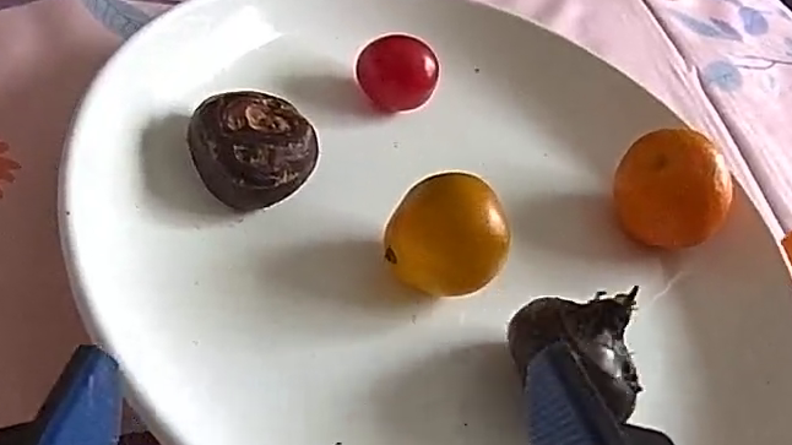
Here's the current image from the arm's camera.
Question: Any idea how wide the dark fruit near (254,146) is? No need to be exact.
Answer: 39mm

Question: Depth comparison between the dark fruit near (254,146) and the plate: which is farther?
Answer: the dark fruit

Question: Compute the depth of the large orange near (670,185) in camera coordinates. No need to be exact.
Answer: 254mm

